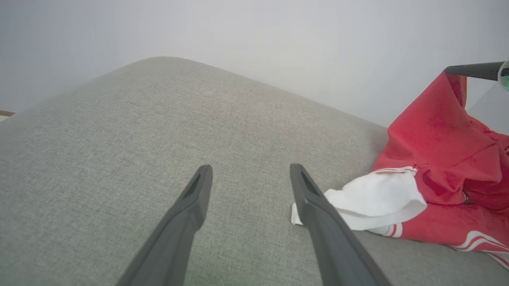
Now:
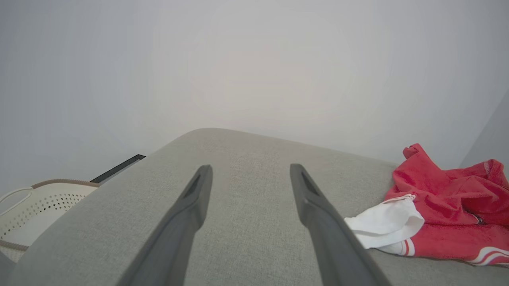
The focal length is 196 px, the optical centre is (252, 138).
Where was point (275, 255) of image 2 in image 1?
[234, 230]
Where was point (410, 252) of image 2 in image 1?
[396, 234]
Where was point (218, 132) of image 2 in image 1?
[182, 63]
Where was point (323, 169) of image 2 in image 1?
[307, 123]
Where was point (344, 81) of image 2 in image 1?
[347, 21]
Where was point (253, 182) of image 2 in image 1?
[218, 131]
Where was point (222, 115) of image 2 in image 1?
[194, 45]
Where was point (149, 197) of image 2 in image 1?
[66, 140]
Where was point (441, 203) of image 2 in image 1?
[439, 179]
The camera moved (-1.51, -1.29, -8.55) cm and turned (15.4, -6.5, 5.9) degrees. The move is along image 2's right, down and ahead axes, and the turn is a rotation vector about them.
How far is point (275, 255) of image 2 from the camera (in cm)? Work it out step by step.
Same point in image 1: (234, 230)
Lens distortion: small
Corrected for the turn = (234, 230) rotated by (-15.4, 6.5, -5.9) degrees = (270, 306)
Disparity in y = 306 - 255 = 51 px
Pixels from centre = 306 - 138 = 168 px
Depth = (focal length * move down - pixels from centre * move ahead) / disparity = (196 * (-1.29) - 168 * (-8.55)) / 51 = (-252.84 - (-1436.4)) / 51 = 1183.56 / 51 = 23.2 cm
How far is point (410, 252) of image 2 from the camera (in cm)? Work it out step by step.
Same point in image 1: (396, 234)
Lens distortion: too large to triangulate
Estimated depth: about 22.8 cm
